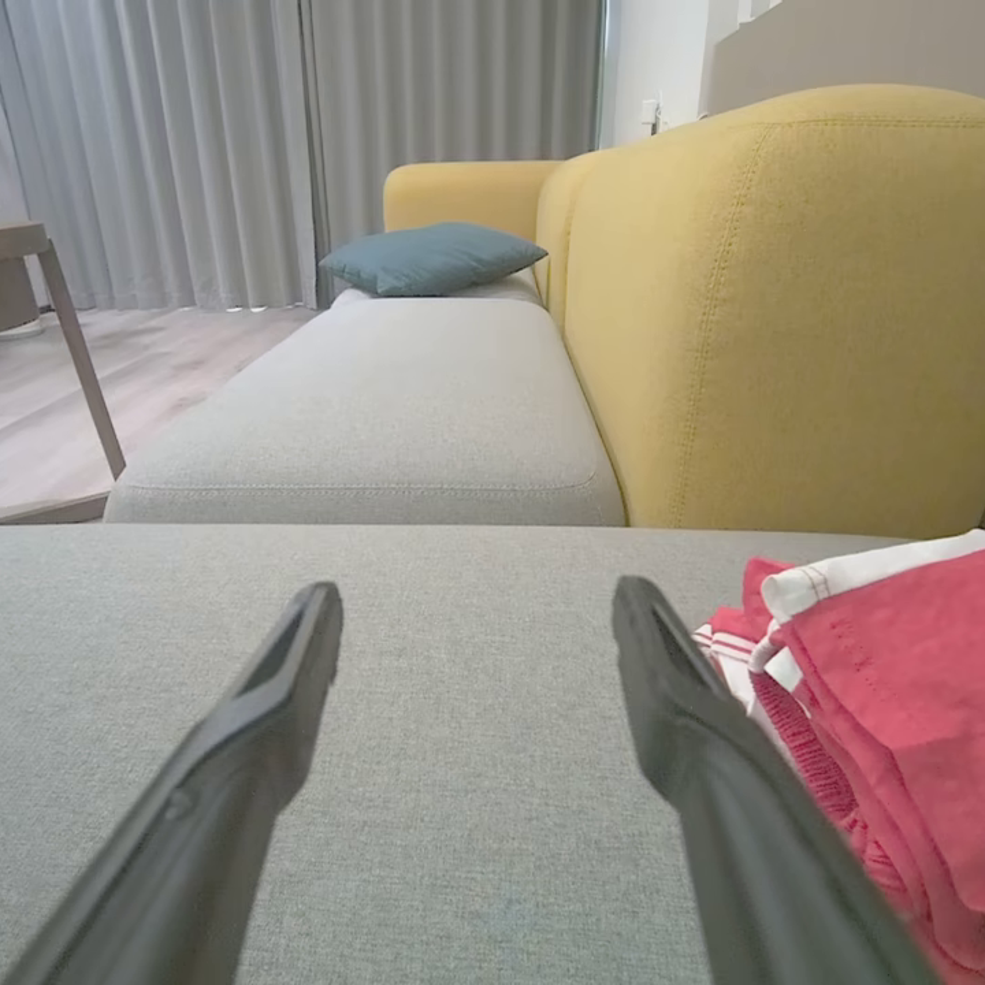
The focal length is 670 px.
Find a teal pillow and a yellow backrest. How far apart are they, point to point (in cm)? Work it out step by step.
Teal pillow: at (427, 261), depth ≈ 167.4 cm
Yellow backrest: at (816, 244), depth ≈ 50.5 cm
Gap in the image plane ≈ 60.3 cm
Depth gap = 167.4 - 50.5 = 116.9 cm
Total distance = sqrt(gap in the image plane^2 + depth gap^2) = sqrt(60.3^2 + 116.9^2) = 131.5 cm
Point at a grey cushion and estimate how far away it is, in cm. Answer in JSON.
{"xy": [408, 419], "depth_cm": 77.1}
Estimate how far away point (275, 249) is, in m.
3.610
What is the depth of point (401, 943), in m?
0.227
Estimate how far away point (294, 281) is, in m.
3.688
